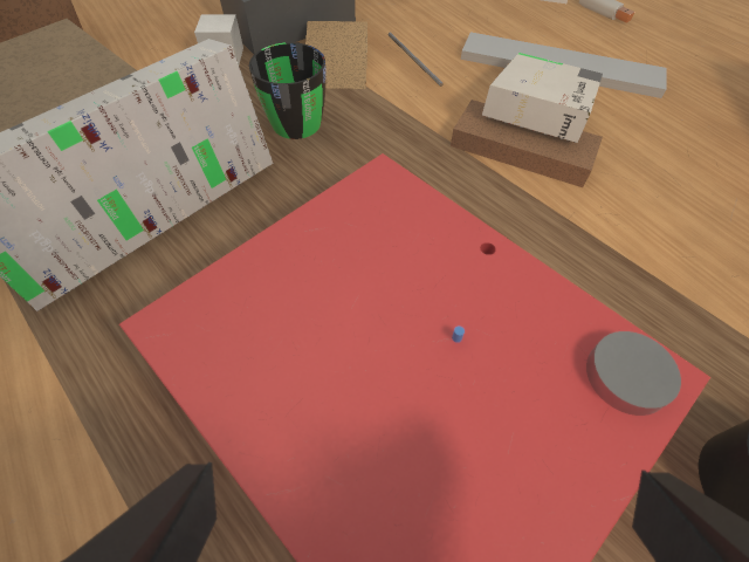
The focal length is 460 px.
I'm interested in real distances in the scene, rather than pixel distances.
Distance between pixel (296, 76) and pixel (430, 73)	0.105 m
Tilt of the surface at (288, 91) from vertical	3 deg
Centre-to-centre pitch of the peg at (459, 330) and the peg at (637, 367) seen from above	0.065 m
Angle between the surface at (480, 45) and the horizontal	0 deg
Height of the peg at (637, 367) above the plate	0.008 m
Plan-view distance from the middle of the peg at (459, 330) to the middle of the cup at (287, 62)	0.205 m
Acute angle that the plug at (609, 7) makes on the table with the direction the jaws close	49 deg
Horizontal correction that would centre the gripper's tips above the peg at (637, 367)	0.100 m
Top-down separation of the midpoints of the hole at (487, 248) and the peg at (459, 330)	0.050 m
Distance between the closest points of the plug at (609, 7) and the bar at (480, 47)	0.071 m
